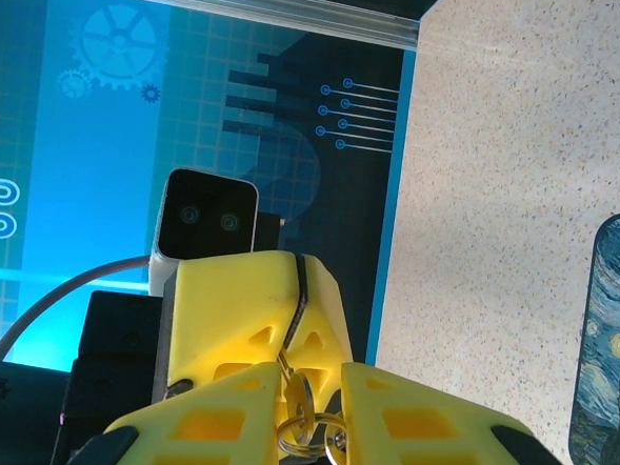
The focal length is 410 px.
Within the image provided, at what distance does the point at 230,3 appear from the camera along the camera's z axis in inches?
26.62

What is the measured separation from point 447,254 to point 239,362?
17.32 inches

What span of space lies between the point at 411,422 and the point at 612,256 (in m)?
0.177

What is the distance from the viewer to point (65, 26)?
0.654 m

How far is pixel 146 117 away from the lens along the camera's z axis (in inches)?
26.96

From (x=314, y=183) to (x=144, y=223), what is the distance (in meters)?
0.299

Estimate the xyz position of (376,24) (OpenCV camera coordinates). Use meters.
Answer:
(0.115, -0.361, 0.709)

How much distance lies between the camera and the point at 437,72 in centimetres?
58.4

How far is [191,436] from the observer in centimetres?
7.2

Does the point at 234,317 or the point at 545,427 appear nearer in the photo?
the point at 234,317

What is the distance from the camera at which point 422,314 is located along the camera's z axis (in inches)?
21.46

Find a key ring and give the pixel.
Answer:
[305,442]

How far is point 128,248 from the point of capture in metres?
0.691

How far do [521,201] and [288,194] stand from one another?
0.425 meters

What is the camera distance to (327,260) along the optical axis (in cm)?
75.0

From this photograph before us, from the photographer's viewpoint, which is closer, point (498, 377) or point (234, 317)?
point (234, 317)

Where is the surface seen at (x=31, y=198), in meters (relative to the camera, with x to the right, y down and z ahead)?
(-0.455, -0.056, 0.661)

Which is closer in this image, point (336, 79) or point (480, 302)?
point (480, 302)
